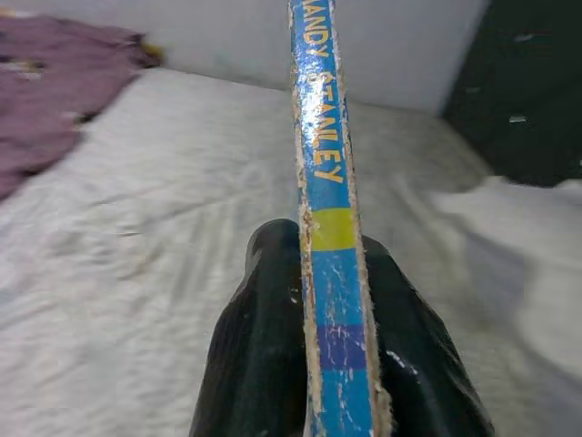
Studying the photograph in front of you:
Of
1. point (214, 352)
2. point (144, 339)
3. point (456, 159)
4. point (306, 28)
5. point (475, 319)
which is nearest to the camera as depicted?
point (214, 352)

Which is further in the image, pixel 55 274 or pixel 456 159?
pixel 456 159

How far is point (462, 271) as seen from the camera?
65.9 cm

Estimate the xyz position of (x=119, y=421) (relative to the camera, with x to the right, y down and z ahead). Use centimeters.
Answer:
(-17.8, 21.1, 38.3)

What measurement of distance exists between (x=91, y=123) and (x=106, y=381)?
0.682 m

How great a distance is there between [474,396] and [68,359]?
48.2 cm

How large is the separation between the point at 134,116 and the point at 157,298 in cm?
61.1

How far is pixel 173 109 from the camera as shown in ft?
3.374

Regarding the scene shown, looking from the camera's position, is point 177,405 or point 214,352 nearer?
point 214,352

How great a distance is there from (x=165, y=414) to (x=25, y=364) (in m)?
0.168

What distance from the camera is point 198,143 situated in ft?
2.960

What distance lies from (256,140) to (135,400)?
0.697 m

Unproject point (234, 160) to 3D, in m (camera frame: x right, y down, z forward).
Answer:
(-0.134, -0.133, 0.865)

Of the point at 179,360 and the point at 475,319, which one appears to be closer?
the point at 179,360

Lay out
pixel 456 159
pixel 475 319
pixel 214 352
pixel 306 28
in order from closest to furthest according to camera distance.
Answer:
1. pixel 214 352
2. pixel 306 28
3. pixel 475 319
4. pixel 456 159

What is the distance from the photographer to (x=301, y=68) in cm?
8.2

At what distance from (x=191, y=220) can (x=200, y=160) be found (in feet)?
0.738

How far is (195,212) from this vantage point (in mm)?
684

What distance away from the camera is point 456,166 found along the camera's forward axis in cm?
108.5

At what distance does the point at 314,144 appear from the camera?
7.1cm

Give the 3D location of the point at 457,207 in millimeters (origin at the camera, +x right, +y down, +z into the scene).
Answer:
(317, -20, 703)

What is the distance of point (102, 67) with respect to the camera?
3.660 ft

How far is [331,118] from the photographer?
0.242ft
